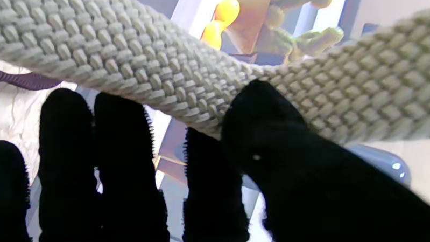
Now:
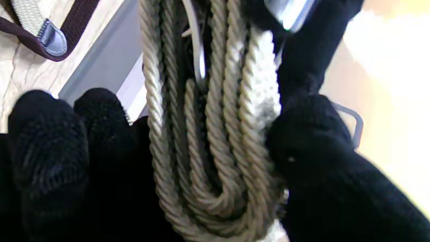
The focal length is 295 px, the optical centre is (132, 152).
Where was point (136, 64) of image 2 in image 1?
hidden
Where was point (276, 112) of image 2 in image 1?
moved
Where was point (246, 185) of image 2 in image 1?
moved
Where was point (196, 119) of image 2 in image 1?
moved
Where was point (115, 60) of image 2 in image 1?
hidden
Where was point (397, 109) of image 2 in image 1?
out of view
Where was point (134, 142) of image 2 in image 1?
moved
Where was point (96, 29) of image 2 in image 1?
hidden
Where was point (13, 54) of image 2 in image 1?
out of view
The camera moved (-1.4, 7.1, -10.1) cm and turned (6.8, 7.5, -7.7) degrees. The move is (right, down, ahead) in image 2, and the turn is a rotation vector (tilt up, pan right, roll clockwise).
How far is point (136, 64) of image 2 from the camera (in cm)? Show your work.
In image 1: hidden, so can't triangulate
Estimated depth ≈ 50.7 cm
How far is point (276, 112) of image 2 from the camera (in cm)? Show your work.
In image 1: it moved, so can't triangulate
Estimated depth ≈ 8.4 cm
